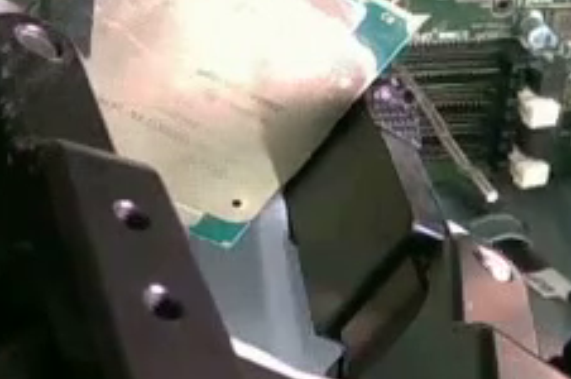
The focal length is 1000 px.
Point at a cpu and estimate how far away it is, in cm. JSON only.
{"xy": [231, 54], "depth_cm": 14.1}
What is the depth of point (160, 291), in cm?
8.2
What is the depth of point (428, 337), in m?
0.109
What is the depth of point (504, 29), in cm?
27.1
